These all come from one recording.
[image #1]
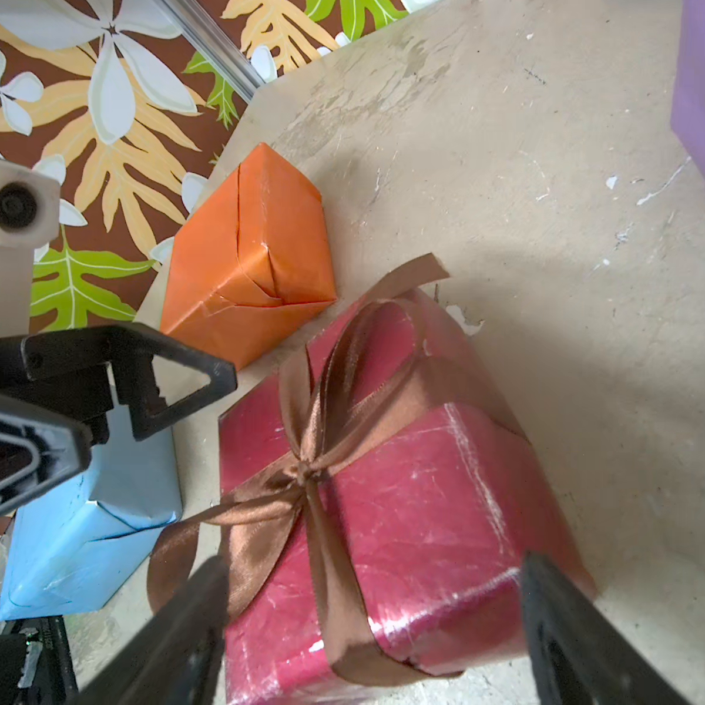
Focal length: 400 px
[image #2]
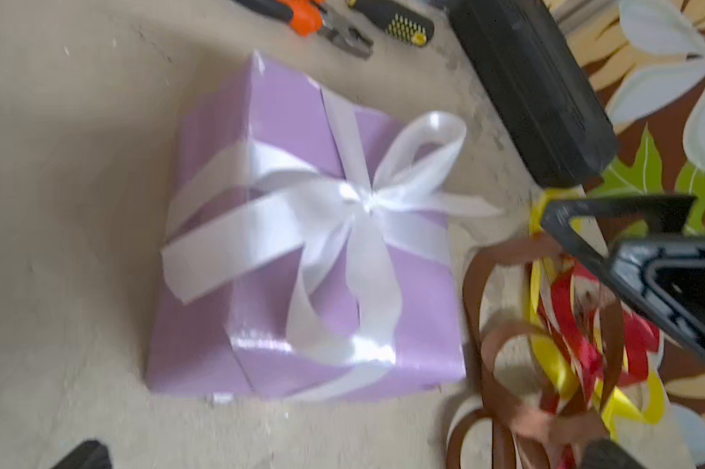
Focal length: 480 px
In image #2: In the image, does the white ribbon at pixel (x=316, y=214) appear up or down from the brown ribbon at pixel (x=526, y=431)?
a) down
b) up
b
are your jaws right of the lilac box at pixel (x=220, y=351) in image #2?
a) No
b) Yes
b
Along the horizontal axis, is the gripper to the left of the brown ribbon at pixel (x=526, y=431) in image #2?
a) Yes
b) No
a
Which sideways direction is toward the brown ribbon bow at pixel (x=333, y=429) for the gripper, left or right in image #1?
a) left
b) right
a
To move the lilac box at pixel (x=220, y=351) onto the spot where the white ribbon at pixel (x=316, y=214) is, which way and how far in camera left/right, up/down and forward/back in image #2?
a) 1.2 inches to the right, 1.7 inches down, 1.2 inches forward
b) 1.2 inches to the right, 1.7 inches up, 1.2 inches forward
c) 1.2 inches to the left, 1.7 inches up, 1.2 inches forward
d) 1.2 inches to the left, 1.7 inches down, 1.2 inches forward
b
